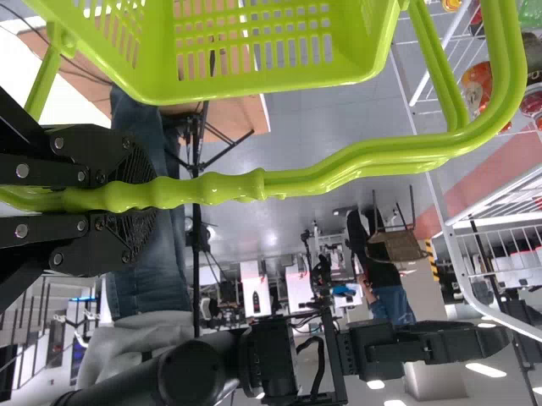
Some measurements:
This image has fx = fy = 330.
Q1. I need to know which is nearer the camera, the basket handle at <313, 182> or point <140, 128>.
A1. basket handle at <313, 182>

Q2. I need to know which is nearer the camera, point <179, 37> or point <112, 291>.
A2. point <179, 37>

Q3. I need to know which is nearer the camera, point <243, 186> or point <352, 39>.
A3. point <243, 186>

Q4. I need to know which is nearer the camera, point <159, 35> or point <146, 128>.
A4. point <159, 35>

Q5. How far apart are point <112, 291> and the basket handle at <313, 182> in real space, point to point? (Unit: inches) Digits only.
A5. 41.5

